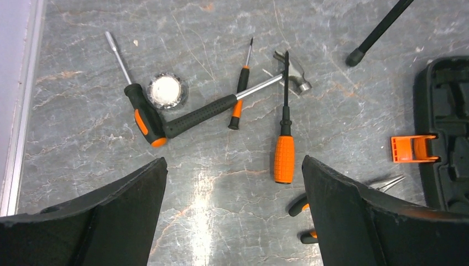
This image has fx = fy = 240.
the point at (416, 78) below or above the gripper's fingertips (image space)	above
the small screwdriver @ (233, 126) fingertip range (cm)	18.7
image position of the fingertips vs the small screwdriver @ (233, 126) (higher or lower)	lower
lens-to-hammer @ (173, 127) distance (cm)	31.3
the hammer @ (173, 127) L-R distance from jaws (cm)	8.2 left
